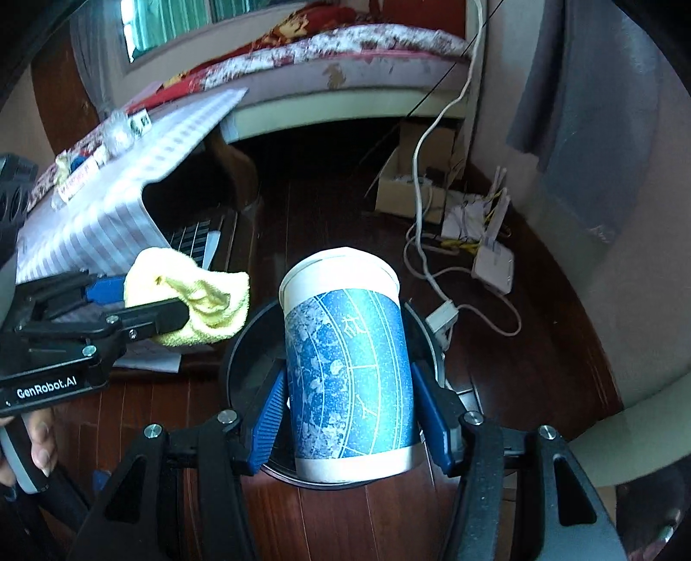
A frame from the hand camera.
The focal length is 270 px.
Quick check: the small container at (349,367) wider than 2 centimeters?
Yes

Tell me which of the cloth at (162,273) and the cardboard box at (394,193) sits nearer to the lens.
cloth

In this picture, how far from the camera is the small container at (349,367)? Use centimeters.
8.5

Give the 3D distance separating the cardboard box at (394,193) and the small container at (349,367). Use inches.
27.6

